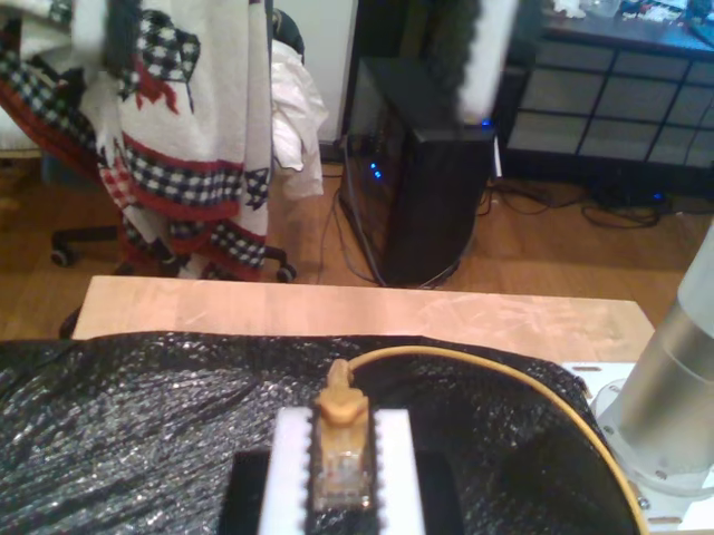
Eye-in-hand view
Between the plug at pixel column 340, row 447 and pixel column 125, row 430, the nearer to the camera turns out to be the plug at pixel column 340, row 447.
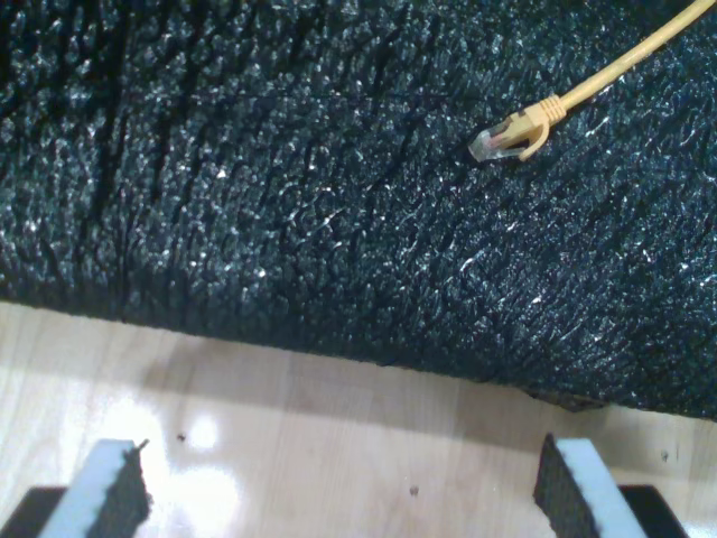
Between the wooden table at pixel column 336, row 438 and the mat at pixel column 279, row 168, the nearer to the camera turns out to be the mat.
